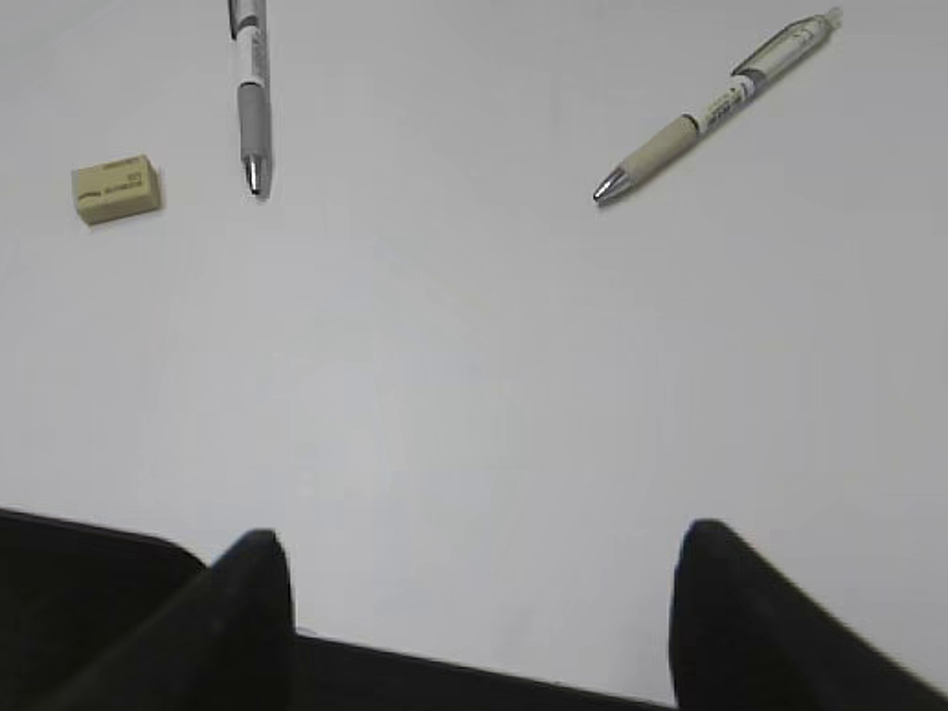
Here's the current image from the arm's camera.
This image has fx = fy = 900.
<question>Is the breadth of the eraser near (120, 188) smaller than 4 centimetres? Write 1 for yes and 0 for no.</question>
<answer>1</answer>
